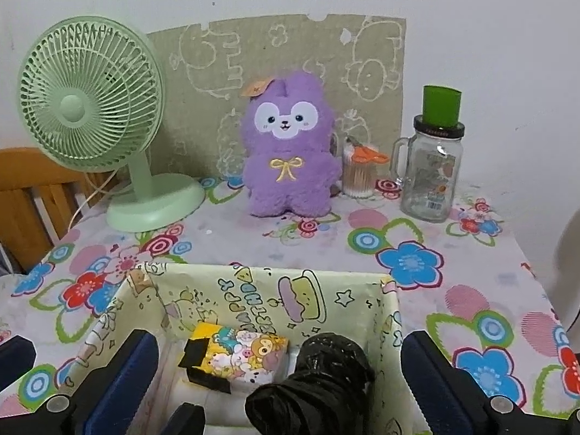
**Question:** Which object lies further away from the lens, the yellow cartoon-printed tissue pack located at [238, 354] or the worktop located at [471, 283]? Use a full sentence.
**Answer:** Seen from the camera, of the yellow cartoon-printed tissue pack located at [238, 354] and the worktop located at [471, 283] the further one is the worktop.

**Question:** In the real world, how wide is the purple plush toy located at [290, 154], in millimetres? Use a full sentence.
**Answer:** The real-world width of the purple plush toy located at [290, 154] is close to 135 millimetres.

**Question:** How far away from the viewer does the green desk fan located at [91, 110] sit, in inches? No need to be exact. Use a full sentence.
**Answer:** Along the camera's viewing axis, the green desk fan located at [91, 110] is 13 inches out.

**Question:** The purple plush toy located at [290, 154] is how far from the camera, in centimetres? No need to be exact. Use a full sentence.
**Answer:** From the lens, the purple plush toy located at [290, 154] is about 44 centimetres away.

